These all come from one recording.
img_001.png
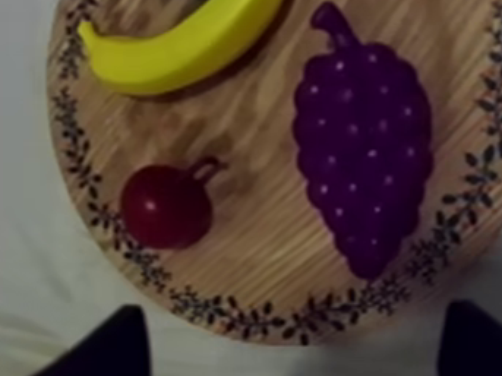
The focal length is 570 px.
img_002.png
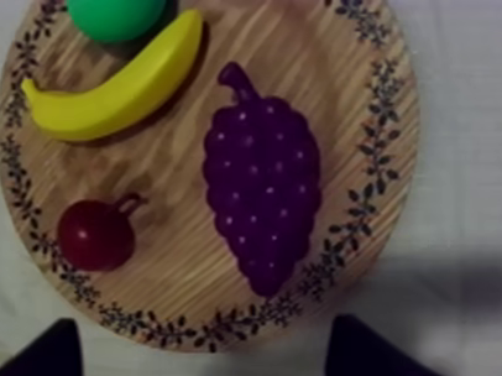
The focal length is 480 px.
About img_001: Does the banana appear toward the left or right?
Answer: left
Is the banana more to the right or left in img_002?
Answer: left
